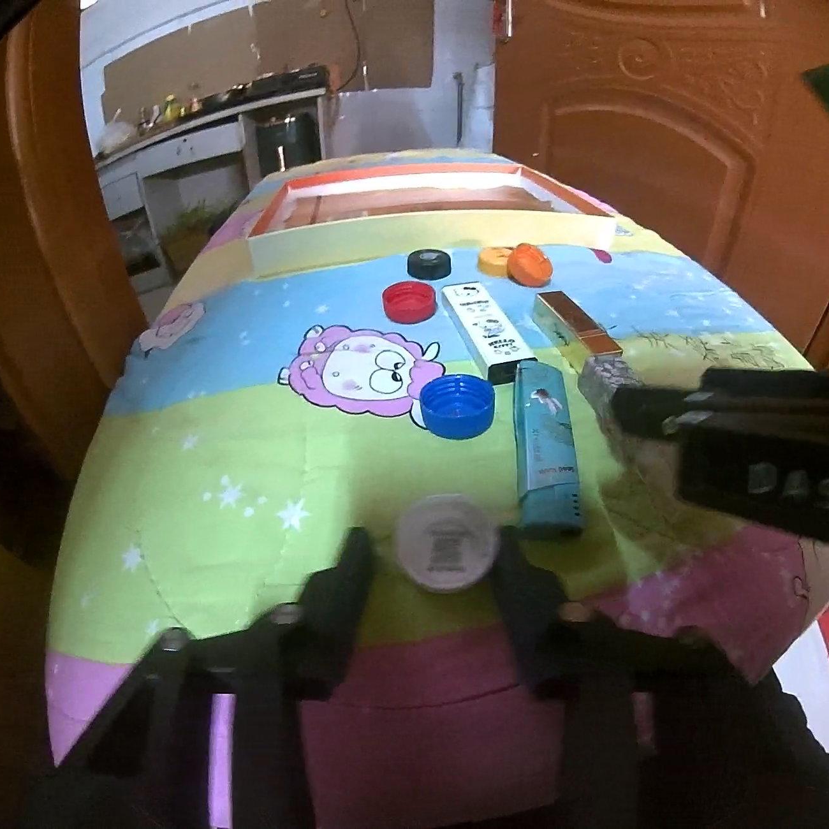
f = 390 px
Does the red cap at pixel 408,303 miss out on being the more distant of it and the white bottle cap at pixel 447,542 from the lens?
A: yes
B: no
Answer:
B
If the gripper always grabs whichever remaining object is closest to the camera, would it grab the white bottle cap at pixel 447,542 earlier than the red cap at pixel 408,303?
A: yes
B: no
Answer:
A
